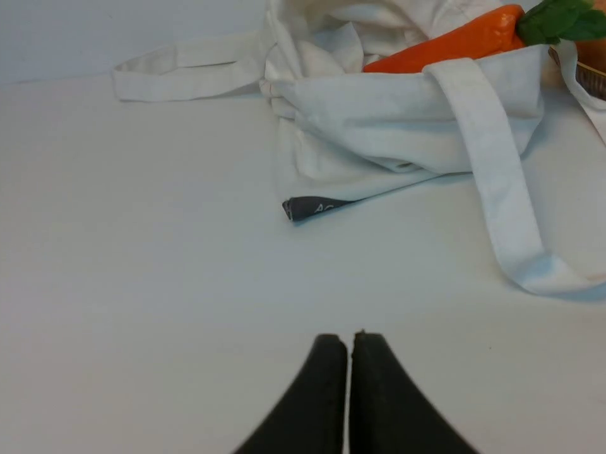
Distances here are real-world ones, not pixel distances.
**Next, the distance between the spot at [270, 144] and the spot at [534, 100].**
About 18.7 cm

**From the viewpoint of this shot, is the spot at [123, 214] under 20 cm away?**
No

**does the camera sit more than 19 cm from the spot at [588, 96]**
Yes

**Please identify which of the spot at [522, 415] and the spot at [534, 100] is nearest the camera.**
The spot at [522, 415]

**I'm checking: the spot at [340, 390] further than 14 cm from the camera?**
No

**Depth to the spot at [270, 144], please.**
About 42.8 cm

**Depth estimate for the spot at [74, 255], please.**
About 35.1 cm

